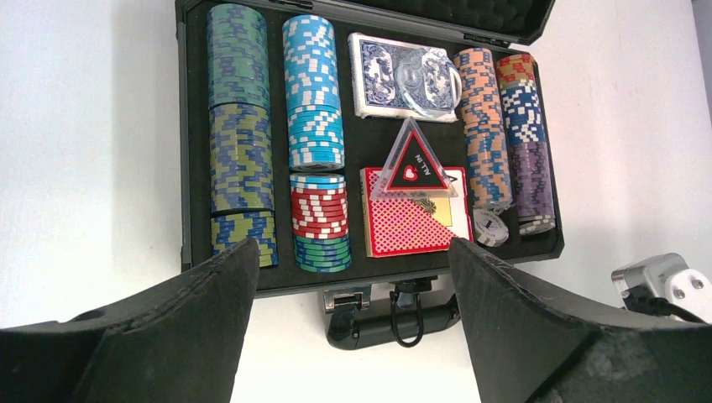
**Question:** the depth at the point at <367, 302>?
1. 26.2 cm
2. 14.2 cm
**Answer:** 1

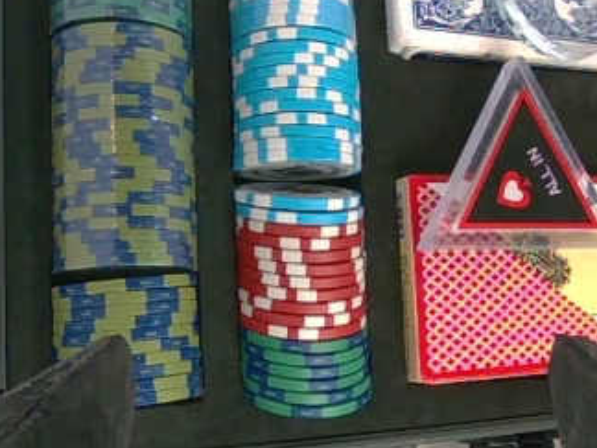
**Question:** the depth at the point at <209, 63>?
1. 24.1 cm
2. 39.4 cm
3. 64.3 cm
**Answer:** 1

